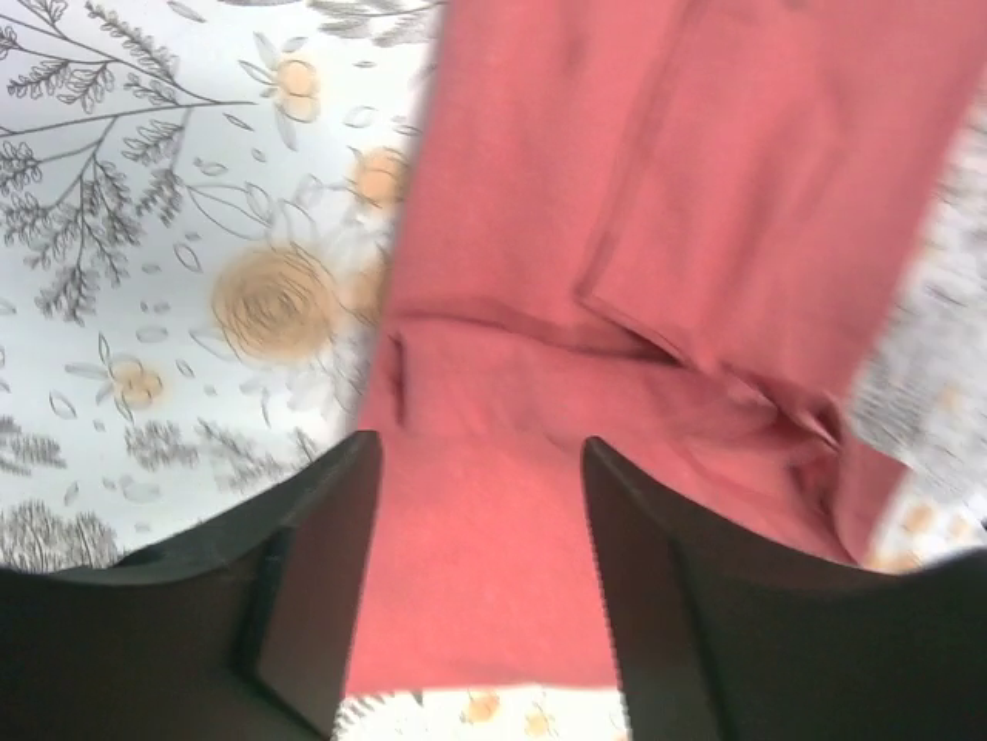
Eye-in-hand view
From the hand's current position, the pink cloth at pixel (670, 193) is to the right.
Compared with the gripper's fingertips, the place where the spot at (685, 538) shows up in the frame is lower.
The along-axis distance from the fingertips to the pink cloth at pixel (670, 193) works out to 12.6 cm.
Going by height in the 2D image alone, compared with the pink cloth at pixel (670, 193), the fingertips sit lower.
